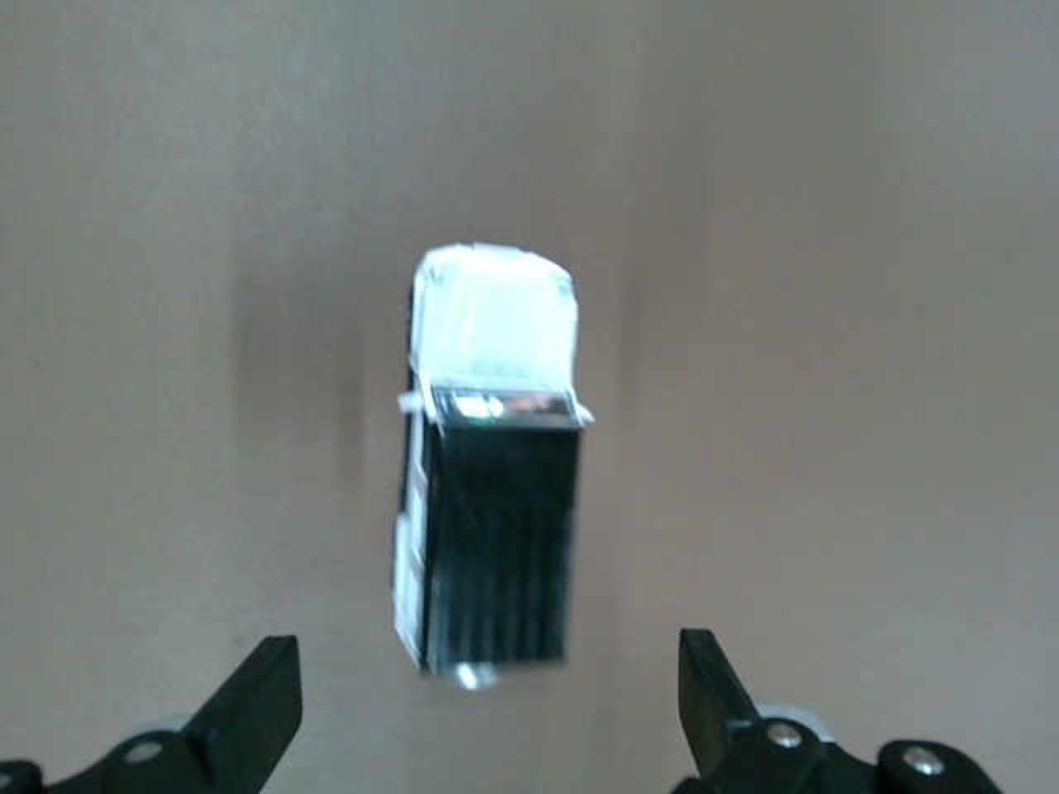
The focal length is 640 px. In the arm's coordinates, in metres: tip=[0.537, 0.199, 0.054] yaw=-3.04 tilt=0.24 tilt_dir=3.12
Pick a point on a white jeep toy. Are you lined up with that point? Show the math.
White jeep toy: pixel (490, 470)
Where the gripper would land: (494, 646)
Gap right in the picture: about -0.001 m
Gap up in the picture: about 0.048 m
Picture right, in the arm's axes = (cos(yaw), sin(yaw)) = (cos(-3.04), sin(-3.04)) = (-0.995, -0.101)
Picture up, in the arm's axes = (-sin(yaw), cos(yaw)) = (0.101, -0.995)
Move = gap right * picture right + gap up * picture up = -0.001 * (-0.995, -0.101) + 0.048 * (0.101, -0.995) = (0.006, -0.048) m
Target = tip + move = (0.537, 0.199) + (0.006, -0.048) = (0.543, 0.151) m
Length of the move = sqrt(0.006^2 + (-0.048)^2) = 0.048 m
Lined up (within 0.02 m)? 0.048 >= 0.02, so no
